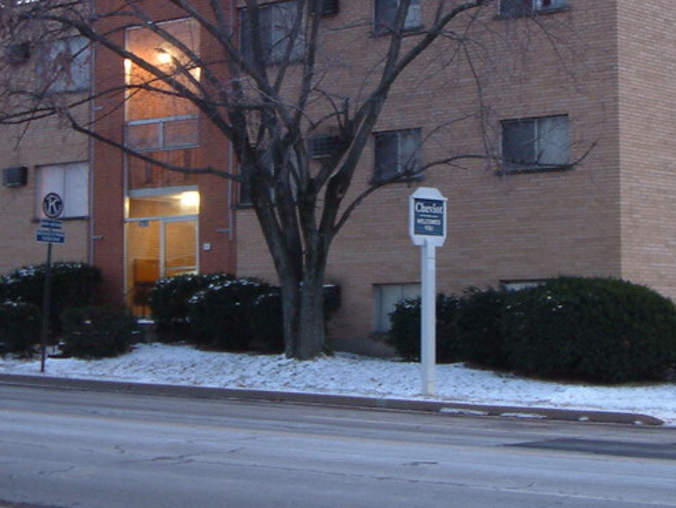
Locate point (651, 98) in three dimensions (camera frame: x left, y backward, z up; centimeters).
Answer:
(-576, -2496, 285)

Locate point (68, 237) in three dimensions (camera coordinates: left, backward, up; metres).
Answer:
(6.53, -33.60, 0.41)

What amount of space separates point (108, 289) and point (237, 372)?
906 centimetres

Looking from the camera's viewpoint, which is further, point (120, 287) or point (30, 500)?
point (120, 287)

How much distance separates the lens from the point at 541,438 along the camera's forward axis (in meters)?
16.5

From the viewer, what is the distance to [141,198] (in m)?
32.4

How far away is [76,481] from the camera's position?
40.5 feet

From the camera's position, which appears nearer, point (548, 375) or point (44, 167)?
point (548, 375)

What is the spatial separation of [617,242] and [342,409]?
21.1 ft

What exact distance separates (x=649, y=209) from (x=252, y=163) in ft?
23.7

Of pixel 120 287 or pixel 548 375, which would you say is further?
pixel 120 287

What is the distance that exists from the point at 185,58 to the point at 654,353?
12.3 m

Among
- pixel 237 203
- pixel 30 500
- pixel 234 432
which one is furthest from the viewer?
pixel 237 203

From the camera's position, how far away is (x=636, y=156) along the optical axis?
24513 millimetres

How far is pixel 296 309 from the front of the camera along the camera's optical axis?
83.4ft

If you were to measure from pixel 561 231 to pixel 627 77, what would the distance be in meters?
3.03

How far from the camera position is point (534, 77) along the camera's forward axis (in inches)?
1002

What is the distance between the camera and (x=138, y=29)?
104ft

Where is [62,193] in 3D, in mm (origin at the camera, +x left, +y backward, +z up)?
(6681, -33630, 1481)

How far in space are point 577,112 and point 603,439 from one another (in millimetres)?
9522

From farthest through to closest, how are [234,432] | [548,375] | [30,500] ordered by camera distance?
[548,375] > [234,432] > [30,500]

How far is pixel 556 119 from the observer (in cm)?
2522

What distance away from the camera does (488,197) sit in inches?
1029
